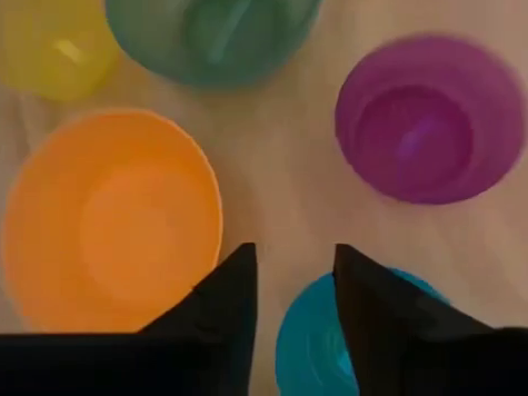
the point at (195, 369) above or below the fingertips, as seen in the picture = below
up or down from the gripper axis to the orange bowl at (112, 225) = down
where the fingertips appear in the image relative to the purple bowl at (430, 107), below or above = below
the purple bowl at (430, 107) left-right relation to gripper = right
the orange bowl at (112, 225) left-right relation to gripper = left
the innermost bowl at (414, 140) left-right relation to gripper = right
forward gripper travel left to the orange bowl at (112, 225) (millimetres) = 197
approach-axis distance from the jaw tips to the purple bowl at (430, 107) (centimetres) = 19.5
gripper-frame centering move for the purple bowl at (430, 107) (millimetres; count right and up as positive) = (128, 23)
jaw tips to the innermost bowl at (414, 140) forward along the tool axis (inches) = 7.3
